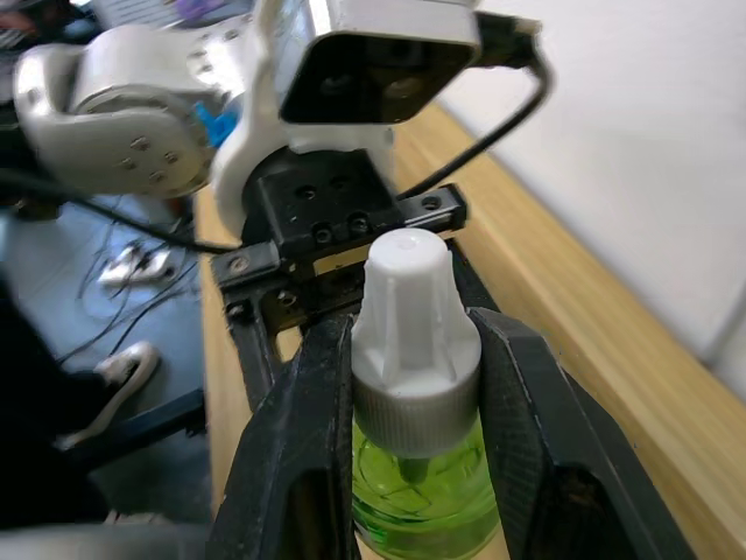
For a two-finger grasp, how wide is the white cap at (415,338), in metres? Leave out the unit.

0.024

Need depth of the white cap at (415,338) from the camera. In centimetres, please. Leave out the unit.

8.0

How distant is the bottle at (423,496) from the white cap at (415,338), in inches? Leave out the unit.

1.7

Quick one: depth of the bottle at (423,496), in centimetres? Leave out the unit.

10.0

